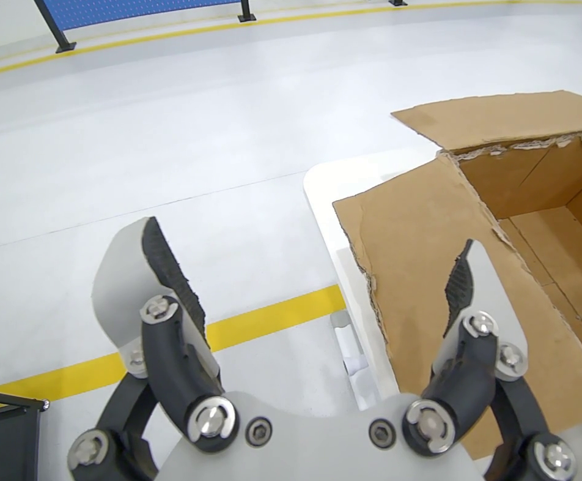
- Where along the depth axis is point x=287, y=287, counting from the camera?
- 1.09 m.
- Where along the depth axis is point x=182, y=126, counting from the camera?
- 1.61 m.
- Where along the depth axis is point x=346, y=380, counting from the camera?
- 0.92 m.
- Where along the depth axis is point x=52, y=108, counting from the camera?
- 1.75 m.
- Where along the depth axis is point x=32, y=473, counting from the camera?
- 0.80 m.
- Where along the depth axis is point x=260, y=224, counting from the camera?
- 1.25 m.
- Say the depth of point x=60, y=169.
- 1.47 m.
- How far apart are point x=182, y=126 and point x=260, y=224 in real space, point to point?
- Roughly 0.81 m in a straight line.
